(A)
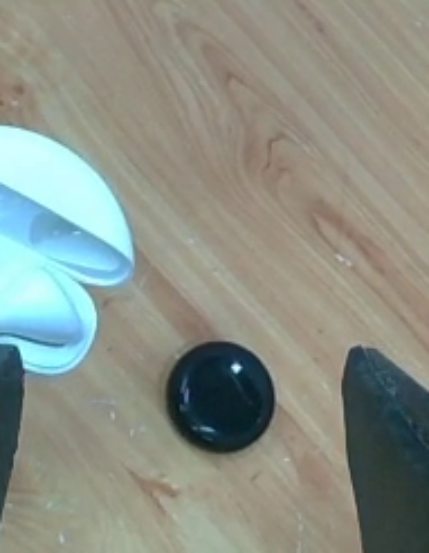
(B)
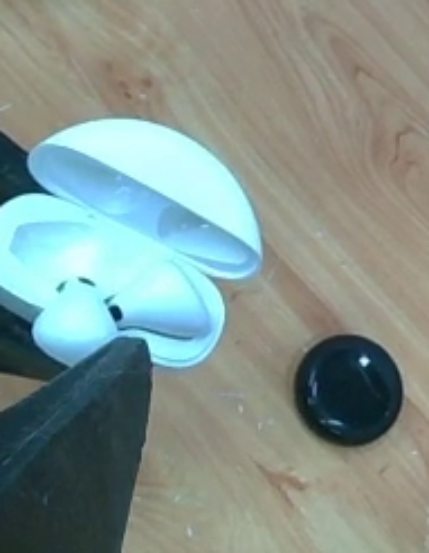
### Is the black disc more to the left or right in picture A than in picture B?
Left.

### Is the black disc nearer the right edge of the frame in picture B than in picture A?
Yes.

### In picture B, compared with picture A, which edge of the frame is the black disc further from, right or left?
Left.

